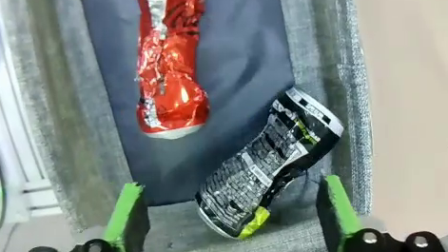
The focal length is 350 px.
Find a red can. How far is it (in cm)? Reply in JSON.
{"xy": [167, 50], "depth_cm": 23.5}
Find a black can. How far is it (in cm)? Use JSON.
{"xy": [269, 164], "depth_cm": 26.4}
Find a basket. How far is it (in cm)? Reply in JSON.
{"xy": [31, 54], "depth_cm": 20.9}
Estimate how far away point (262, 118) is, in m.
0.297
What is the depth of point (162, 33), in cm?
23.0
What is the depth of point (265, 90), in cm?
29.1
